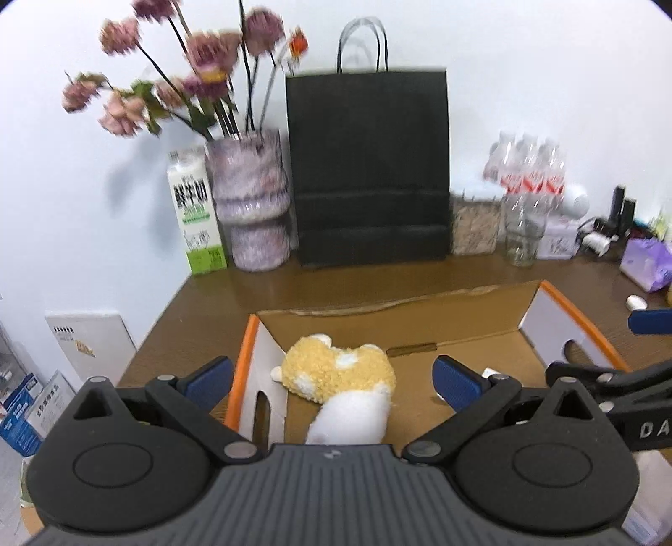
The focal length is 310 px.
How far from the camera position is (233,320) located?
0.430m

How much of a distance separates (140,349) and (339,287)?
317mm

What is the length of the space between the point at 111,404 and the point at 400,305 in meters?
0.282

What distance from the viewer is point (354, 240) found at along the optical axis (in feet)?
1.719

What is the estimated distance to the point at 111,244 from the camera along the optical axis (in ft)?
2.134

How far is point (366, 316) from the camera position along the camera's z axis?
31.9cm

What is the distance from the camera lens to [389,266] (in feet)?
1.755

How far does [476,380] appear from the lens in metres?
0.103

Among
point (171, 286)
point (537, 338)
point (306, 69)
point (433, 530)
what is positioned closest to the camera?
point (433, 530)

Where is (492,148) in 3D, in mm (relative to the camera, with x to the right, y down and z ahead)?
(324, -271, 541)

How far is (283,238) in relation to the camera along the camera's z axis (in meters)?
0.559

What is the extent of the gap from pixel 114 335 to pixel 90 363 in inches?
10.21

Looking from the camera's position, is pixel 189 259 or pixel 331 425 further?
pixel 189 259

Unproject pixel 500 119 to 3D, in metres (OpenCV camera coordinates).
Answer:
(0.337, -0.327, 0.511)

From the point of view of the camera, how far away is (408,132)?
43.9cm

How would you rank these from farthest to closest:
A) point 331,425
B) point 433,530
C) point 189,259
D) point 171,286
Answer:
point 171,286 > point 189,259 > point 331,425 > point 433,530

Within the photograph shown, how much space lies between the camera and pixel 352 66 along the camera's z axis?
1.564 ft

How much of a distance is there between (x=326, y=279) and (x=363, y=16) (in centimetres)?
49.7

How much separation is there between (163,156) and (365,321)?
55.1cm

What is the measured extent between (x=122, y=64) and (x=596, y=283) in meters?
1.043

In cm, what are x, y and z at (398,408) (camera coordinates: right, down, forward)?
(6.1, 12.0, 27.7)

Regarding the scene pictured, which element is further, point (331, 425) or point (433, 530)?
point (331, 425)

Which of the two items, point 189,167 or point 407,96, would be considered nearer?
point 407,96
